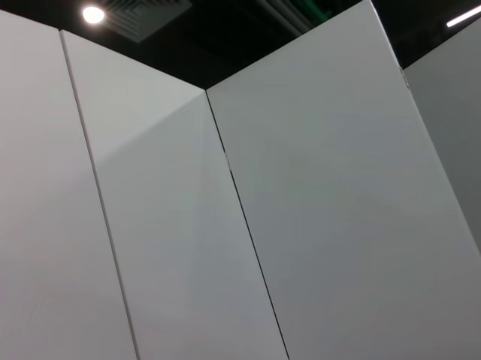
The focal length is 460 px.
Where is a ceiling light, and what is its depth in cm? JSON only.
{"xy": [94, 15], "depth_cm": 251.9}
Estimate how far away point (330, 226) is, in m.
0.844
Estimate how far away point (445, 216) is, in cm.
77.3
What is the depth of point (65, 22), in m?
2.468
